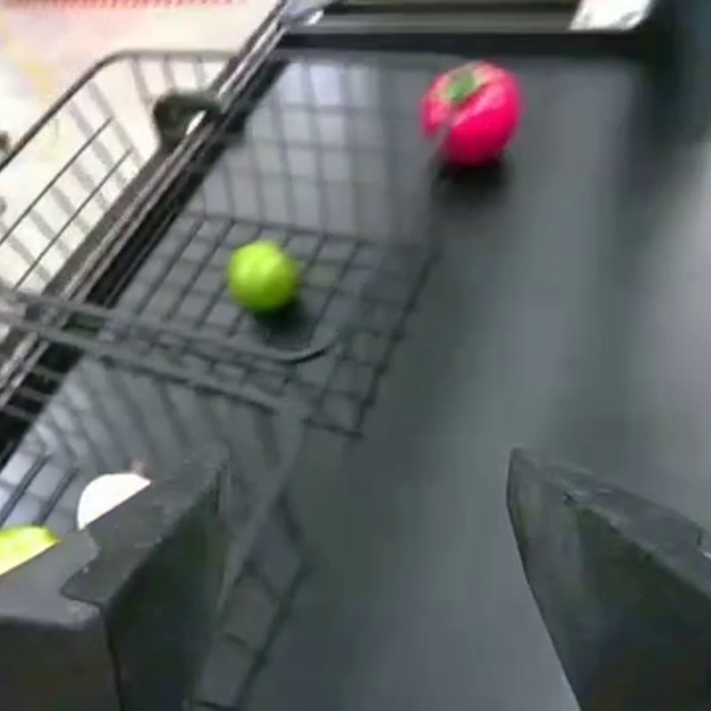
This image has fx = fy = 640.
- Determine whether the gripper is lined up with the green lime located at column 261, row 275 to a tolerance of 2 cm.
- no
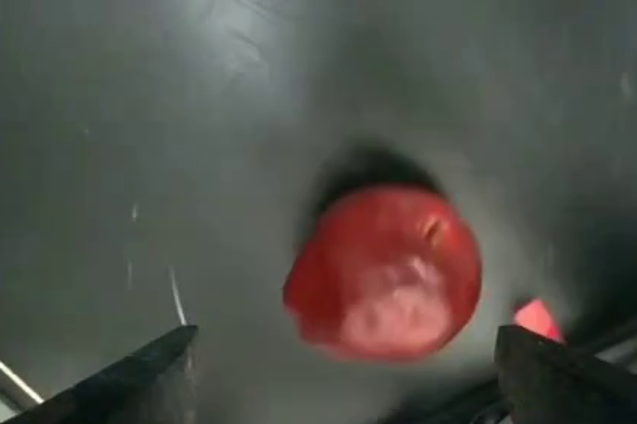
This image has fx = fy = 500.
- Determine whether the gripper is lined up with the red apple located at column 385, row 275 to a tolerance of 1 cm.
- no
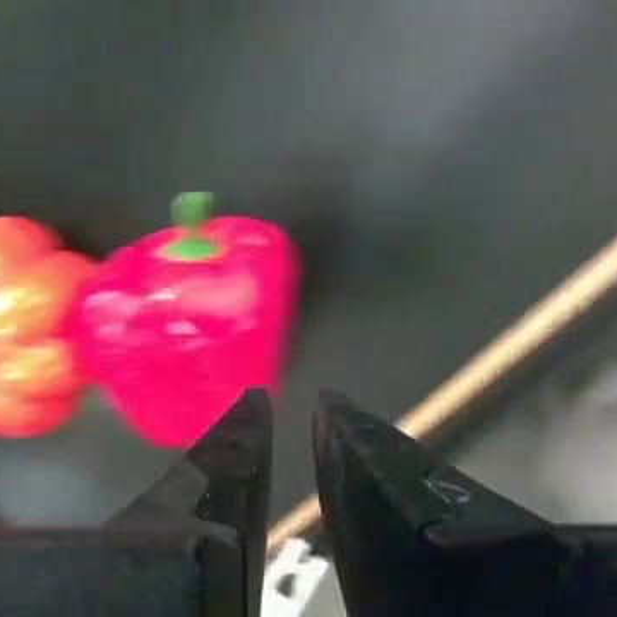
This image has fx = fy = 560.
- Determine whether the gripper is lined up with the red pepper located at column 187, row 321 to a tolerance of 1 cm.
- no
